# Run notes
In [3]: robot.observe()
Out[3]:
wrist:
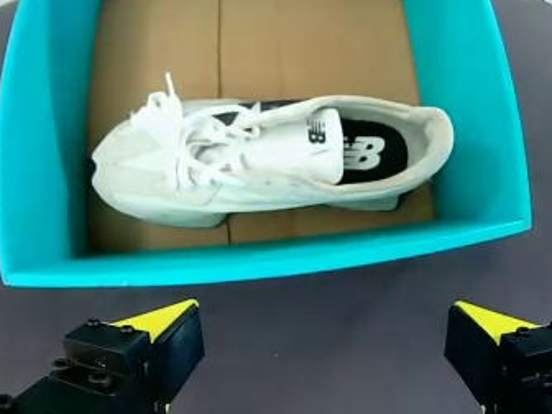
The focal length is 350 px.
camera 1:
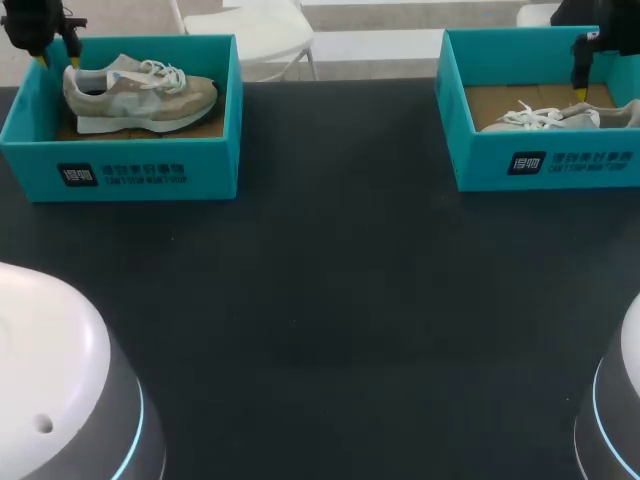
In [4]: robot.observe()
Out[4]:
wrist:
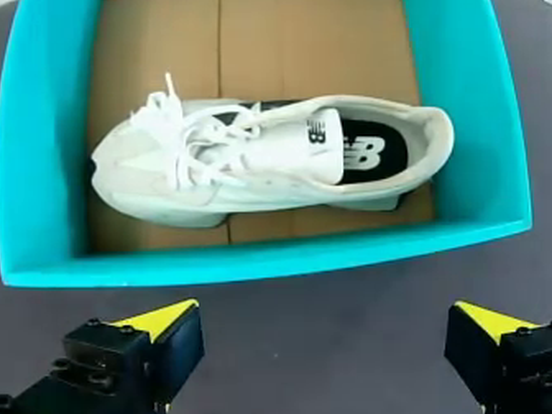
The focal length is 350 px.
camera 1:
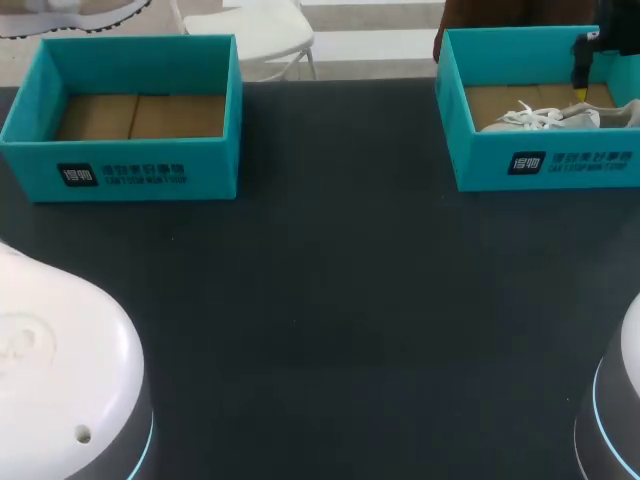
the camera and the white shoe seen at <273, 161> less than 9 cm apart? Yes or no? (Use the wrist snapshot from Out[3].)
no
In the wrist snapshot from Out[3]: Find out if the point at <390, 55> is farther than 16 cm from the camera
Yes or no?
yes
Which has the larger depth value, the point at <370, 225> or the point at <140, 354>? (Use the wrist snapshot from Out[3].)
the point at <370, 225>
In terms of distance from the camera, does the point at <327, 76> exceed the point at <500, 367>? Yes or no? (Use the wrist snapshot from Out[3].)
yes
